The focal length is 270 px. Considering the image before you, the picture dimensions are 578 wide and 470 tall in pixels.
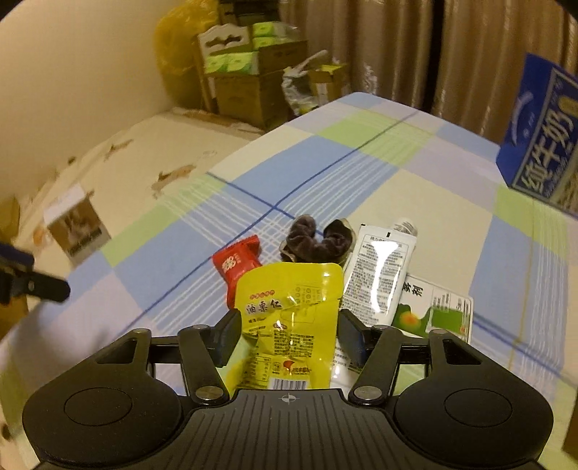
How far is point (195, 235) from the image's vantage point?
0.878 ft

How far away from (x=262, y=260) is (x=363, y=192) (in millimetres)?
148

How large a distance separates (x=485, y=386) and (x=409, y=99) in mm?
1548

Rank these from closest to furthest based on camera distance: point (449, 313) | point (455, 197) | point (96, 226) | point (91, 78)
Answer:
point (449, 313)
point (455, 197)
point (96, 226)
point (91, 78)

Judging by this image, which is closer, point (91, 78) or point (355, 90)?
point (91, 78)

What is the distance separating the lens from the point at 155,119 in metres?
1.27

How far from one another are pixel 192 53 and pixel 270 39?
15.68 inches

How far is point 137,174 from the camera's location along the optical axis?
0.89 meters

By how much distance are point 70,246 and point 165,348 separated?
2.234ft

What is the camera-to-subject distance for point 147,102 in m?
1.24

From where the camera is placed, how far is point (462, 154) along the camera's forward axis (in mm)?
375

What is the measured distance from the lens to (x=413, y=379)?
0.16 m

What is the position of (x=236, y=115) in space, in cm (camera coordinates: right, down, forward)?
(-22.7, -60.7, 109.5)

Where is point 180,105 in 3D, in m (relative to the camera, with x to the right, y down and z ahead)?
(-0.620, -0.847, 1.334)

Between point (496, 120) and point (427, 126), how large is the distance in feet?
3.25

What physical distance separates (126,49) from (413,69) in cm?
151.3

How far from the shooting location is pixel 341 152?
367 millimetres

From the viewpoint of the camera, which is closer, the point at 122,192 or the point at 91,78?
the point at 122,192

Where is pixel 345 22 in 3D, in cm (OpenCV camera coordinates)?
(33.0, -128.2, 109.7)

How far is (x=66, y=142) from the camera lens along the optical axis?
99.9cm

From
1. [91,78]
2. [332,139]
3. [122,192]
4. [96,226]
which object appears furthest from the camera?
[91,78]

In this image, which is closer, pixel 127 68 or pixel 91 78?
pixel 91 78

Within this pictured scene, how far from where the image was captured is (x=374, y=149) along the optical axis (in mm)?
371
